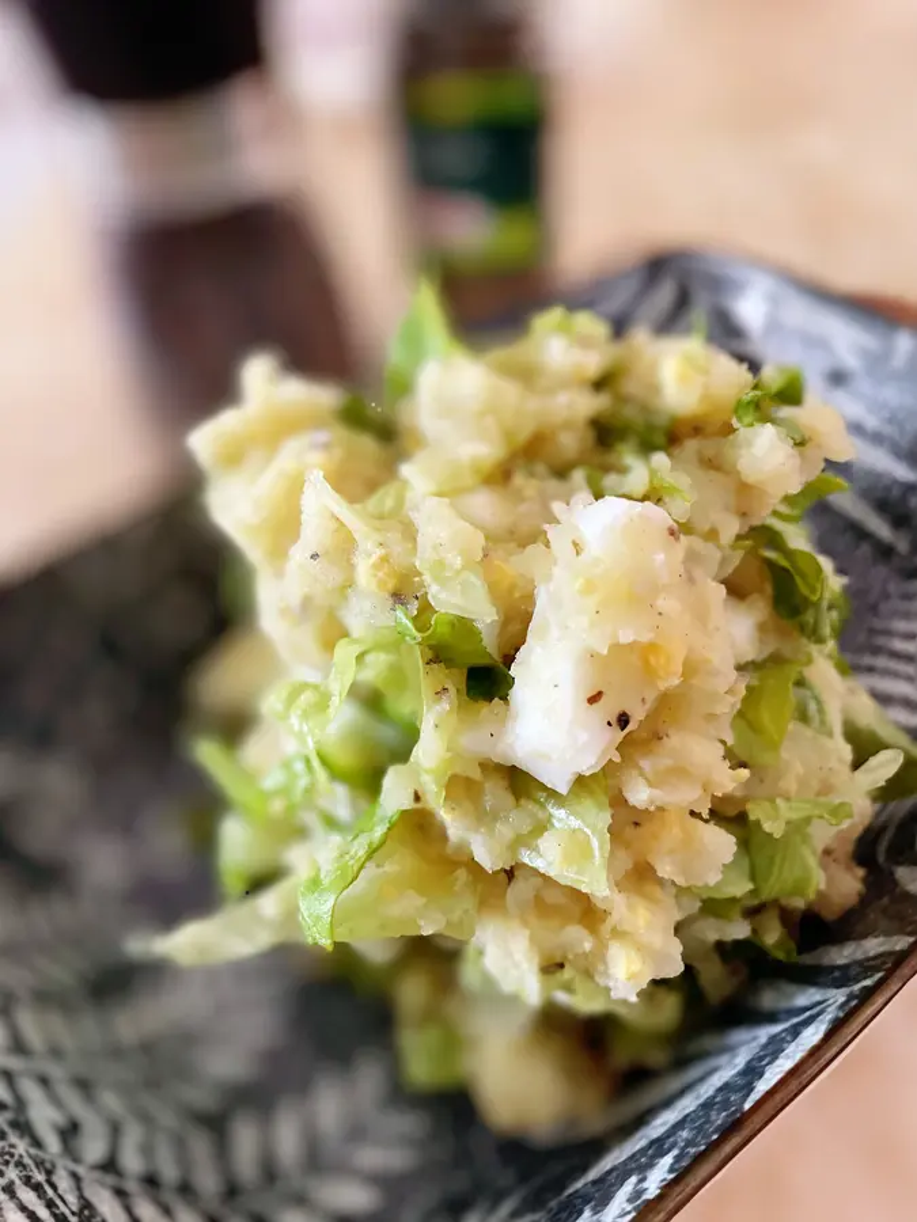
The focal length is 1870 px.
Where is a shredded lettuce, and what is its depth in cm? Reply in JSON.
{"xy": [344, 718], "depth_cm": 23.2}
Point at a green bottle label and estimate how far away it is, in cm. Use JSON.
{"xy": [478, 169], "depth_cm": 43.4}
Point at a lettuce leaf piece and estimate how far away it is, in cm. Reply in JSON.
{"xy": [340, 875], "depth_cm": 21.0}
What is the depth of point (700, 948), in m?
0.225
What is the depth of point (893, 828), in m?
0.221
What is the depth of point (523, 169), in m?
0.434
